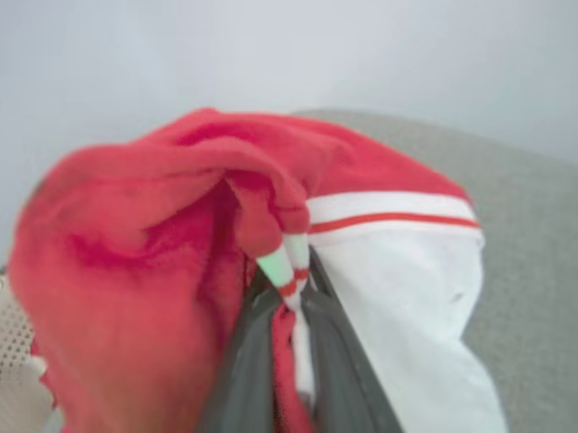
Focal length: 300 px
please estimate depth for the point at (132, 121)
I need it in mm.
The camera is separated from the point at (132, 121) by 573 mm.
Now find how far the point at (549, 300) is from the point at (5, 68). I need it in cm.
Going straight from the point at (5, 68) to the point at (549, 300) covers 60.8 cm.
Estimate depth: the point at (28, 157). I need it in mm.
The depth of the point at (28, 157) is 434 mm.
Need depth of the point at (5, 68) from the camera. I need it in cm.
The point at (5, 68) lies at roughly 36.3 cm from the camera.
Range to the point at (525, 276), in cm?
The point at (525, 276) appears at a camera distance of 18.5 cm.
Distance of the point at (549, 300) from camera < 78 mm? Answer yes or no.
no
